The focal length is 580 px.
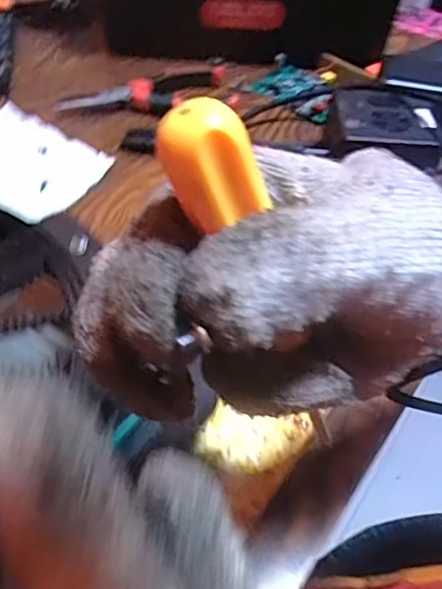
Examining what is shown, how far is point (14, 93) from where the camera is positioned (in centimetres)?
50.4

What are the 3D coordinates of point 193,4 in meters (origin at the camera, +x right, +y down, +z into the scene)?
(-0.029, -0.286, 0.602)

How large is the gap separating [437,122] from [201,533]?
0.414 m

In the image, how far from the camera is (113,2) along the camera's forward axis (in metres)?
0.621

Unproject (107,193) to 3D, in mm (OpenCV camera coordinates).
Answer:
(-87, -77, 445)

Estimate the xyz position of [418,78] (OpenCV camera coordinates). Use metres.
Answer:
(0.159, -0.173, 0.501)

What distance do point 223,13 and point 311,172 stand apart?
45.5cm

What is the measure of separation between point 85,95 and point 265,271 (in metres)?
0.431

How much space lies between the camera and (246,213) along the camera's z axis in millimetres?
143

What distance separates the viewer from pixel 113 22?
641 millimetres

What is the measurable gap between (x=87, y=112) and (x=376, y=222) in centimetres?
40.1

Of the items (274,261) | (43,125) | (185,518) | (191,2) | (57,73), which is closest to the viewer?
(185,518)

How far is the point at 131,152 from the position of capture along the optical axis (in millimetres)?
484

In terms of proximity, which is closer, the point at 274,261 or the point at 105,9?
the point at 274,261

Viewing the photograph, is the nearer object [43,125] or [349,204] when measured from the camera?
[349,204]

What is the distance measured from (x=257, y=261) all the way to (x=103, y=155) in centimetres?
35.7

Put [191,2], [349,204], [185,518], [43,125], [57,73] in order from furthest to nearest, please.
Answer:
[191,2] → [57,73] → [43,125] → [349,204] → [185,518]

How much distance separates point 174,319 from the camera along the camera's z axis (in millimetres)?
132

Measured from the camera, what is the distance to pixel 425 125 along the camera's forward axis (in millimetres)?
453

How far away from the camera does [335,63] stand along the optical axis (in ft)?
1.897

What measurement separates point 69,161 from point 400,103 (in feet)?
0.859

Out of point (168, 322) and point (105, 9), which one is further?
point (105, 9)

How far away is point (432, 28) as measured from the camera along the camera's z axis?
0.678 meters
